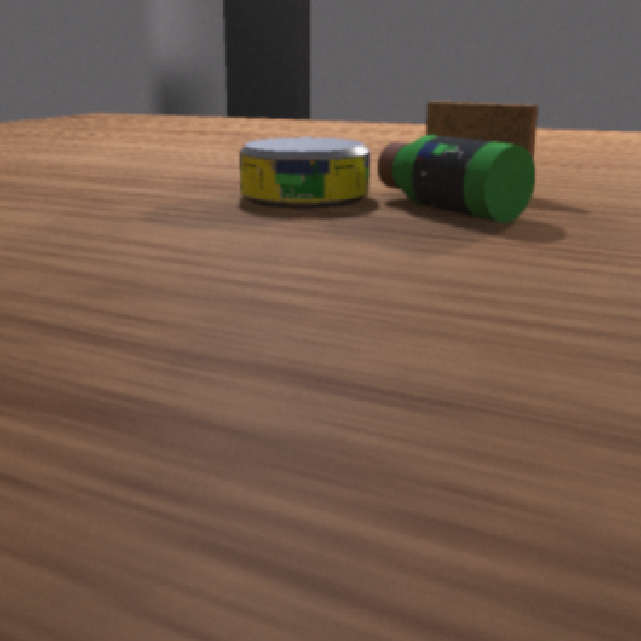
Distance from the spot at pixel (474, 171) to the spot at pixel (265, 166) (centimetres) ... 12.6
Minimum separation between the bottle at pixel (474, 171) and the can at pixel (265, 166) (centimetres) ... 0.6
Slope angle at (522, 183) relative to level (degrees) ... 90
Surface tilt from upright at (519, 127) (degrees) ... 0
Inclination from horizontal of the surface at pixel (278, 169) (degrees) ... 90
